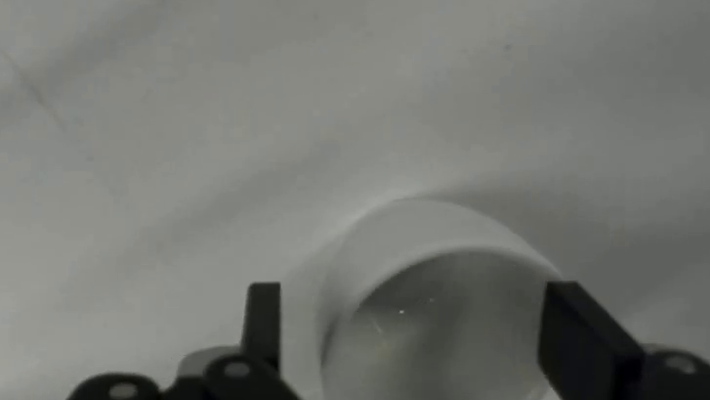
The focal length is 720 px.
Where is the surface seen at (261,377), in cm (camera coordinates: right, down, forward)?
(-1.6, 3.0, 11.8)

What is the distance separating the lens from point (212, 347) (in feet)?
0.726

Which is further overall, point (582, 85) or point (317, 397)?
point (317, 397)

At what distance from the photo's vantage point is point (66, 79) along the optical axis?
0.172 meters

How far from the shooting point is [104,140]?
18.2 centimetres

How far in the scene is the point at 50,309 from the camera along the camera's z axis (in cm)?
20.3

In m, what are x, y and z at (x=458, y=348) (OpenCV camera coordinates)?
(0.031, 0.045, 0.217)

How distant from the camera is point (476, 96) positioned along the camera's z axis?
0.651 feet

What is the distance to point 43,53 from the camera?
0.552 feet

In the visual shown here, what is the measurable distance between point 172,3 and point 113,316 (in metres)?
0.095

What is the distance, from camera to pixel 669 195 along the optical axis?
227mm

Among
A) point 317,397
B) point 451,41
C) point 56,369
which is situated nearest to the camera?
point 451,41

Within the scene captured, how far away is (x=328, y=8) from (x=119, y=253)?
89 millimetres

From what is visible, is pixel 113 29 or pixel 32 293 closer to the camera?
pixel 113 29

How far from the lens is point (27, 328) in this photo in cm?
20.4

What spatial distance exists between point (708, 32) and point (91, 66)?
162 millimetres

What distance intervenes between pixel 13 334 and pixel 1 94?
0.249 ft
